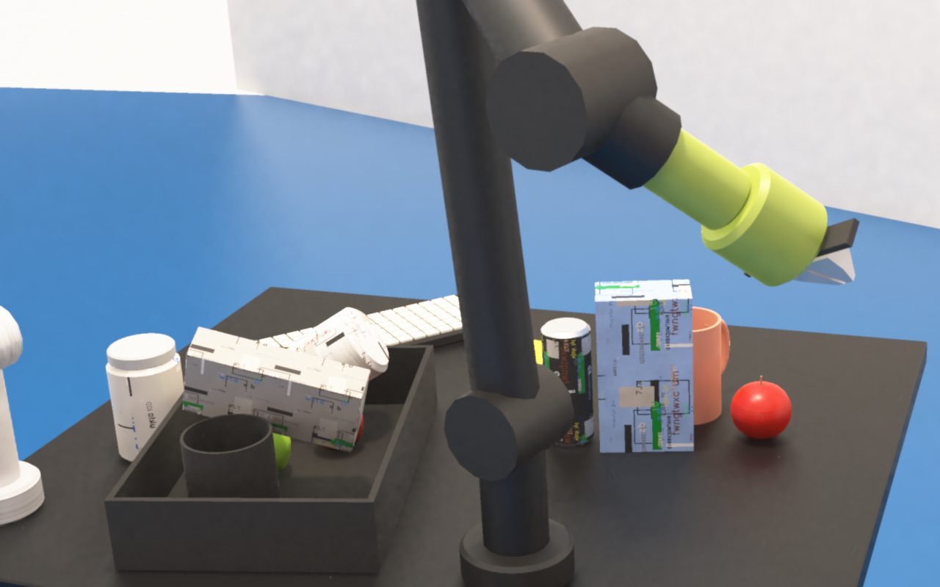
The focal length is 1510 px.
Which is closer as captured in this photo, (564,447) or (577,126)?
(577,126)

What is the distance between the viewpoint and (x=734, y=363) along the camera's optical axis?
183.4cm

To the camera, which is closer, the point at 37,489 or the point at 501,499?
the point at 501,499

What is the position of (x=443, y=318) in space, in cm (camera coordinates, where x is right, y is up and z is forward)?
(-3.5, -3.3, 198.7)

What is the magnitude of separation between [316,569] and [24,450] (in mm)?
2079

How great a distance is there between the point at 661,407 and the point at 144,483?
54.2 centimetres

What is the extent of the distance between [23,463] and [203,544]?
290 millimetres

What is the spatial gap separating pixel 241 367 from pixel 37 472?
27.3 centimetres

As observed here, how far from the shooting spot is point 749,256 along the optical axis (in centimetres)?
105.2

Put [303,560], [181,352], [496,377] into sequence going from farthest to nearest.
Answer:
[181,352] → [303,560] → [496,377]

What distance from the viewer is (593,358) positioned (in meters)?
1.88

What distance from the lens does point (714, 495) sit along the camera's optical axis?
152.4cm

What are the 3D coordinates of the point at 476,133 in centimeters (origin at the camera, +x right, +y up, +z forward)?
(0.6, 13.2, 124.5)

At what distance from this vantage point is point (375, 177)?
5248 mm

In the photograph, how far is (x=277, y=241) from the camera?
4635 millimetres

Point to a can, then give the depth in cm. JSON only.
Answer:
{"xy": [573, 370], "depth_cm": 161.1}

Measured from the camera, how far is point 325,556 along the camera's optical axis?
142.2 cm

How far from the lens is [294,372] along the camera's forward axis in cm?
150.4

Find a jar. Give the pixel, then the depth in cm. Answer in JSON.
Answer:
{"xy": [142, 387], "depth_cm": 163.0}
